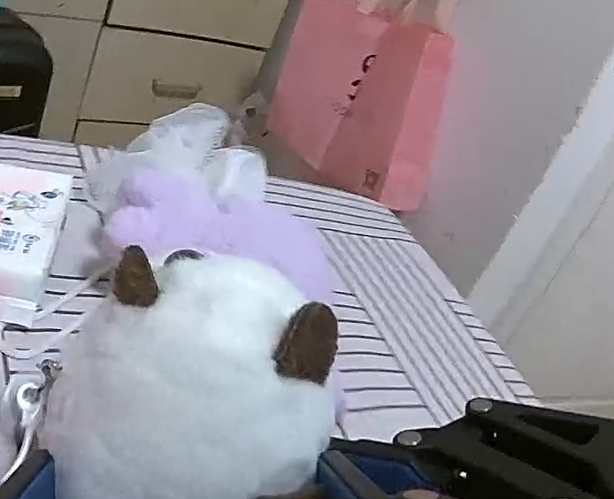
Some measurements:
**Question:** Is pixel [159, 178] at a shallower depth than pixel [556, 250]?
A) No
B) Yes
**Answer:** B

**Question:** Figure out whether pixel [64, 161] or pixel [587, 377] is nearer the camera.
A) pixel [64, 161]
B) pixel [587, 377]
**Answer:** A

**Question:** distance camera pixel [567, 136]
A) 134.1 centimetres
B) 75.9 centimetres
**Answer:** B

